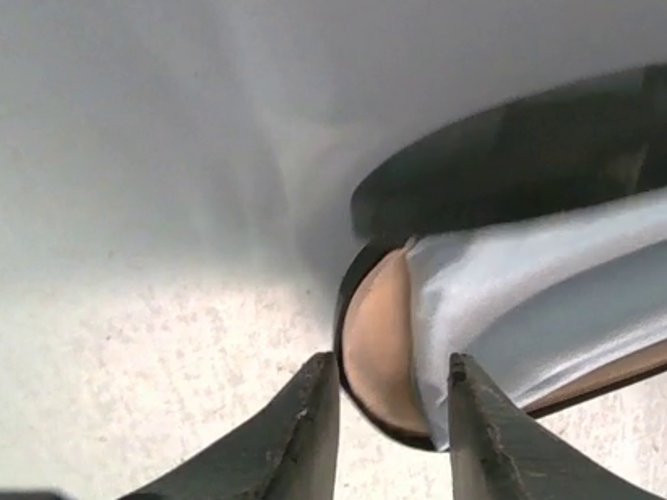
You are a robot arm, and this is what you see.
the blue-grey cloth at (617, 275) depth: 184 millimeters
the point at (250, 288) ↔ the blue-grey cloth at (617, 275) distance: 99 millimeters
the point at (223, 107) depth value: 142 millimeters
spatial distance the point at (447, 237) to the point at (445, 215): 14 millimeters
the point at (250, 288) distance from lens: 162 millimeters
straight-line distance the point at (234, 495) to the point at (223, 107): 87 millimeters
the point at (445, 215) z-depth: 142 millimeters
